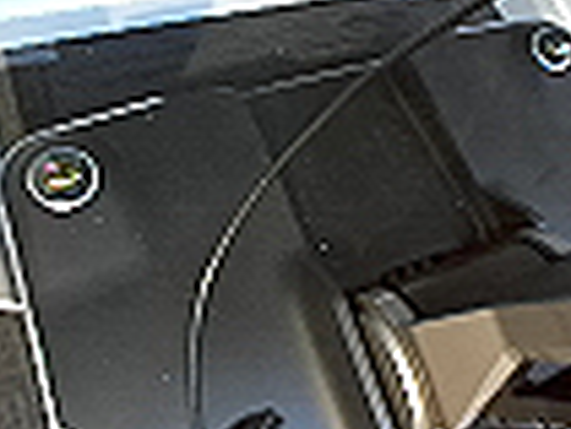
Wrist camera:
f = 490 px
am i right that the surface at 67,420 is further from camera than the surface at 443,95 -> no
Tell me whether the surface at 280,209 is closer to the camera than the surface at 497,274. -> no
The surface at 486,89 — depth? Tell me briefly. -> Its depth is about 53.7 centimetres.
How far off is the surface at 486,89 from the surface at 524,187? Tell me briefly. -> Estimated: 12.3 centimetres.
Give me the depth of the surface at 524,187. Tell me briefly. -> That's 49.5 centimetres.
Now find how far the surface at 454,181 is from the surface at 497,274. Tell me briefly. -> 17.7 centimetres or so.
